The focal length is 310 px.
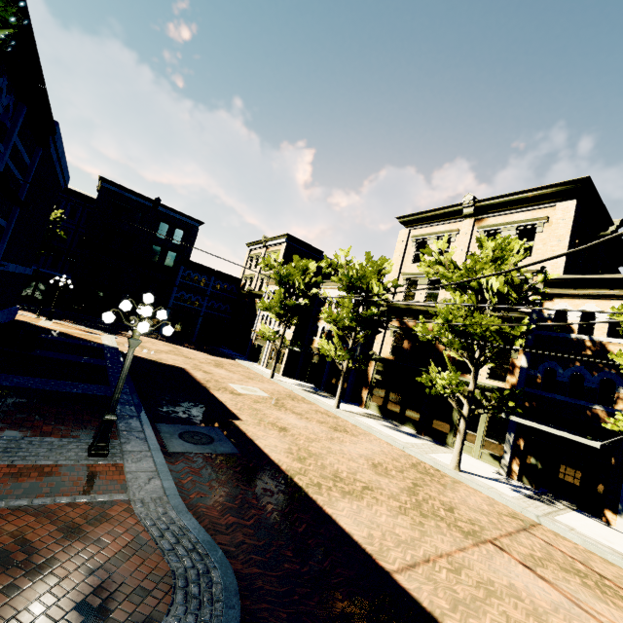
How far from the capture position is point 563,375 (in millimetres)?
13891

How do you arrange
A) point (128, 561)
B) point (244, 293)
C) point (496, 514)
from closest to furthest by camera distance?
point (128, 561) → point (496, 514) → point (244, 293)

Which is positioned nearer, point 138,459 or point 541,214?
point 138,459

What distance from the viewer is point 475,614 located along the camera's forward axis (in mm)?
5352

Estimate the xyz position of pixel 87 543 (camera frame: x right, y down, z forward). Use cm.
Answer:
(-322, 334, 448)

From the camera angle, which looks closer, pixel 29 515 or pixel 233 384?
pixel 29 515

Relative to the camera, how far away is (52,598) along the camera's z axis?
11.9 ft

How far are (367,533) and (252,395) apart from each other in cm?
1179

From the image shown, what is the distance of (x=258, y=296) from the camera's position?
3838 centimetres

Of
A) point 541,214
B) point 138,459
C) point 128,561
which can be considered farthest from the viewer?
point 541,214

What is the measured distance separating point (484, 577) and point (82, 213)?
151 feet

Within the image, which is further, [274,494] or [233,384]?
[233,384]

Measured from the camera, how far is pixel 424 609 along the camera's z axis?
514 centimetres

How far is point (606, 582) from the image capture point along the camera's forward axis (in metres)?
7.63

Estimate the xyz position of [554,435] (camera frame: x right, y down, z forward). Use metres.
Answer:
(10.71, 5.47, 13.73)

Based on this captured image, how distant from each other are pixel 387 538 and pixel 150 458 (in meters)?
5.73

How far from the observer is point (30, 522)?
4.58m

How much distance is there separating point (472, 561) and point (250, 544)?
510 centimetres

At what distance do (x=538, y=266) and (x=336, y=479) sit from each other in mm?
15280

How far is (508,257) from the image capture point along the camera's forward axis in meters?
13.2

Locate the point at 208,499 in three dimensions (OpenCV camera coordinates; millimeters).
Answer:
(-2158, 3959, 6547)

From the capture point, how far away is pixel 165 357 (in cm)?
2253

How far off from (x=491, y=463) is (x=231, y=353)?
27.9 metres
